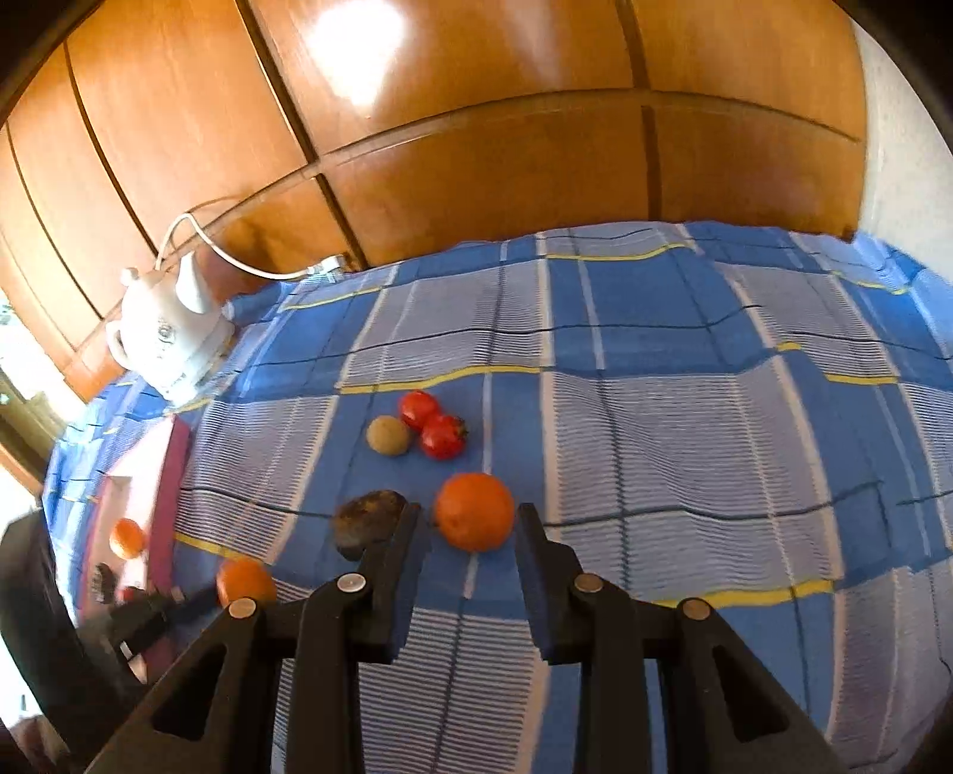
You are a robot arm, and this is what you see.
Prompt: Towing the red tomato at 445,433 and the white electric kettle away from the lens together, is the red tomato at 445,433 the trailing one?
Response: yes

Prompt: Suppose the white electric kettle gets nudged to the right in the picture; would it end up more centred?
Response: yes

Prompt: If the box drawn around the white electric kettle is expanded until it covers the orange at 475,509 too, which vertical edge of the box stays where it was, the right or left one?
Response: left

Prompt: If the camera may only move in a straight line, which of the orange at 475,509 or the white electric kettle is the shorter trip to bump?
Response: the orange

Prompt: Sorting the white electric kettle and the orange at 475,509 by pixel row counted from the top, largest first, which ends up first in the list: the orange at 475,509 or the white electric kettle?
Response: the orange

